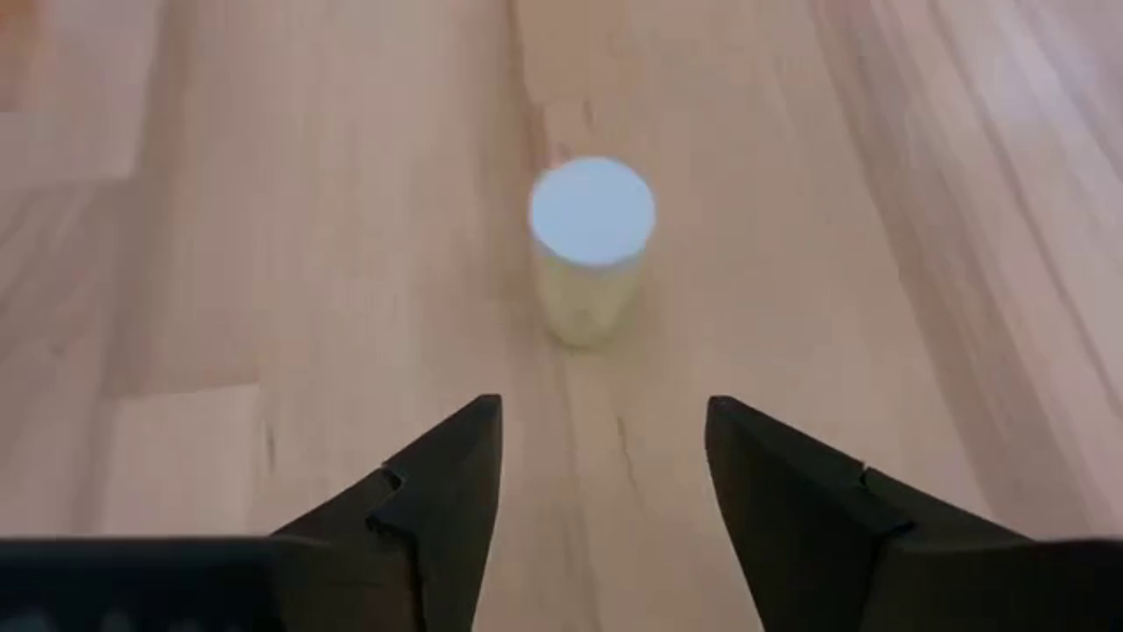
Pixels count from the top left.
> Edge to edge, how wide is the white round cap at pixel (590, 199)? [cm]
2.8 cm
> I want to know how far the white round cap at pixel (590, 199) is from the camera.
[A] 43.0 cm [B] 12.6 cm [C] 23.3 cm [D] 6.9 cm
B
